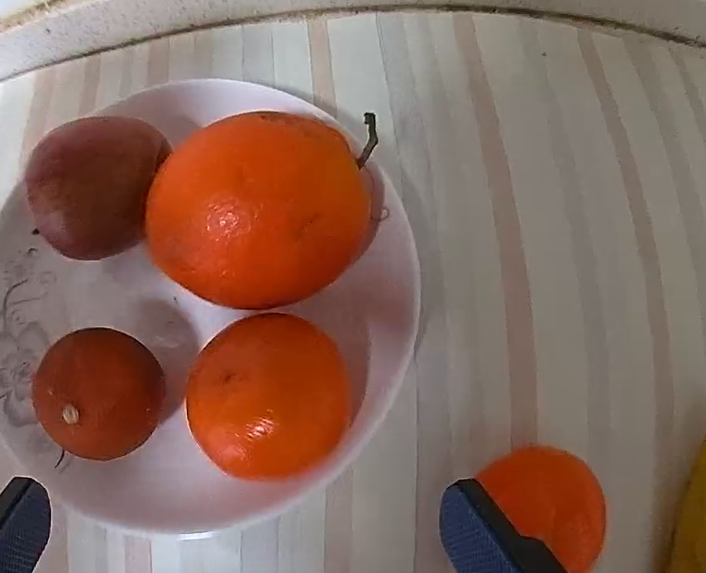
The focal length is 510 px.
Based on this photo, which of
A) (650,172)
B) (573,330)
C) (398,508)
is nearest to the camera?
(398,508)

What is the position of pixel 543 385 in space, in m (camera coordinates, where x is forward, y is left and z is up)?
(0.225, -0.091, -0.043)

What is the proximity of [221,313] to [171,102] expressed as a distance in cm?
10.9

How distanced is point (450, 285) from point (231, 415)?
0.396 feet

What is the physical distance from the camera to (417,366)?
0.23 m

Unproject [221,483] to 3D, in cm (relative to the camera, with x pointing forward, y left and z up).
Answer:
(19.4, 5.2, -8.1)

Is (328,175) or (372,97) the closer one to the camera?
(328,175)

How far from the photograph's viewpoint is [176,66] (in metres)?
0.27

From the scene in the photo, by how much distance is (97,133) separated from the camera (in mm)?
181

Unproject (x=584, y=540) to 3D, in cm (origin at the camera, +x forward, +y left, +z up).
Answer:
(16.4, -9.4, -9.1)

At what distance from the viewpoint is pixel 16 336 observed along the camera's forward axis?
211mm

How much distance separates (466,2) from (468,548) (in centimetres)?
29.4

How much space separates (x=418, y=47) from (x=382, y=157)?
0.258 feet

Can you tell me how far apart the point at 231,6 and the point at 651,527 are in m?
0.36

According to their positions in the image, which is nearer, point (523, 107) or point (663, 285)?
point (663, 285)

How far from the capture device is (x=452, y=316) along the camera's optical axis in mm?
232

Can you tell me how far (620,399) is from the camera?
22.3 cm

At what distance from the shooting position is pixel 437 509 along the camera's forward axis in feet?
0.69

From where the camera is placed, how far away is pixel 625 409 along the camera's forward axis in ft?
0.73

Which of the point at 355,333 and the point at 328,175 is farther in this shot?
the point at 355,333

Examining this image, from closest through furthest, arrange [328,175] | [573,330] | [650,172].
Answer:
[328,175]
[573,330]
[650,172]

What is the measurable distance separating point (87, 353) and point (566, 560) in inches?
7.85

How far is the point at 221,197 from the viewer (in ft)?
0.53
